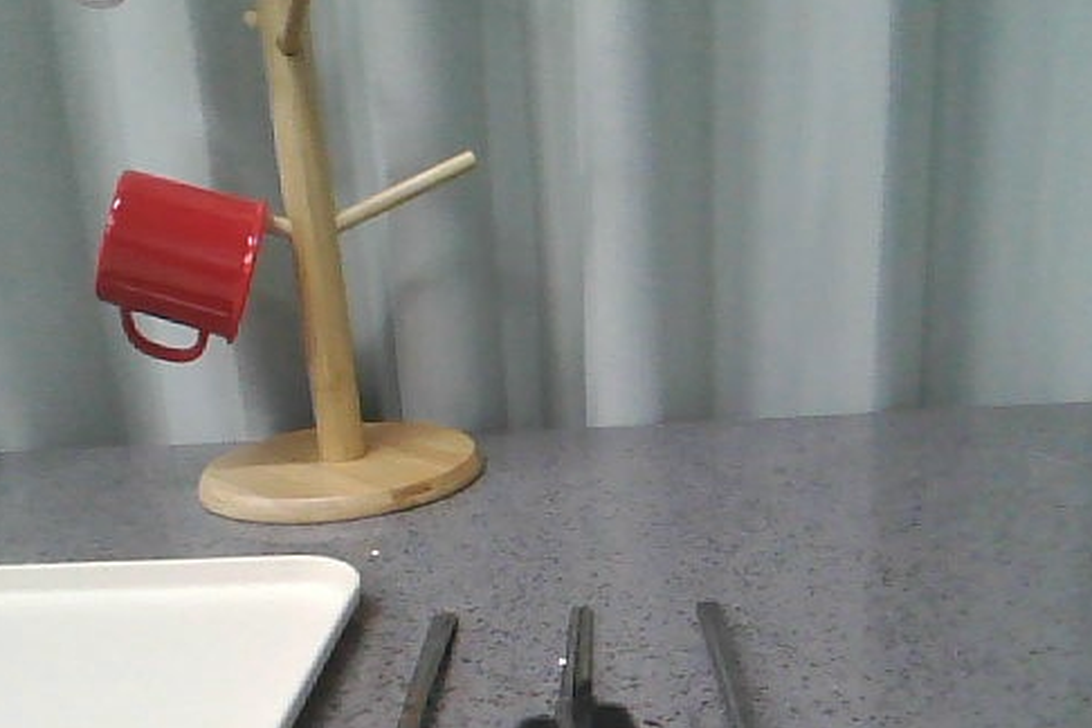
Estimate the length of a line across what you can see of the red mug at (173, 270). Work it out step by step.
Physical span ≈ 6.8 cm
Edge pixels: (100, 252), (248, 289)
Span in the image = √((248 - 100)² + (289 - 252)²) = 153 px
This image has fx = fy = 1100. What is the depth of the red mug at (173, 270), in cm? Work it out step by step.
Distance from the camera = focal length · physical span / span in the image = 1100 · 6.8 / 153 = 48.9 cm
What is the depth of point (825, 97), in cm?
61.9
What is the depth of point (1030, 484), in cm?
53.3
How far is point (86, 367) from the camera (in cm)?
70.4
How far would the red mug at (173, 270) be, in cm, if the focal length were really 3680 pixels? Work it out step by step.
Distance from the camera = focal length · physical span / span in the image = 3680 · 6.8 / 153 = 163.6 cm
